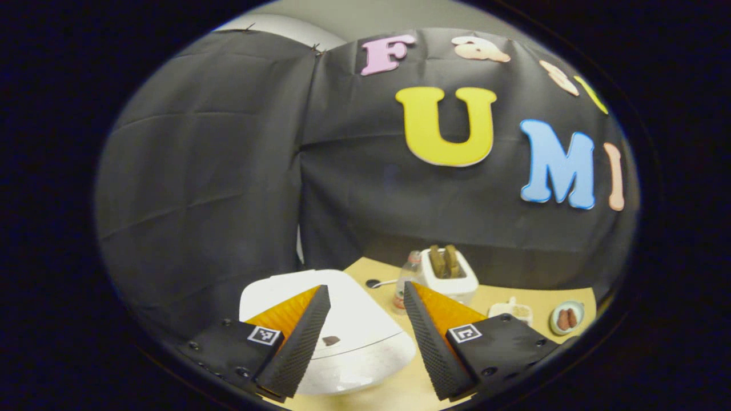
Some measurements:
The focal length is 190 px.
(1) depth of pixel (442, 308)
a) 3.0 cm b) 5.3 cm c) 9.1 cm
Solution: c)
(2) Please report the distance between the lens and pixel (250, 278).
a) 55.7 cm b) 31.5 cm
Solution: a)
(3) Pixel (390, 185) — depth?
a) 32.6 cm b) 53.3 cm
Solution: b)
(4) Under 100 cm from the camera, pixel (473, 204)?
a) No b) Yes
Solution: b)
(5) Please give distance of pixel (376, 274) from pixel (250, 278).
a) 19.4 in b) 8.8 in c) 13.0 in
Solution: a)
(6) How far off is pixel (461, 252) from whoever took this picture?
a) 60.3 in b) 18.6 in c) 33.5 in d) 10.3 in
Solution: b)
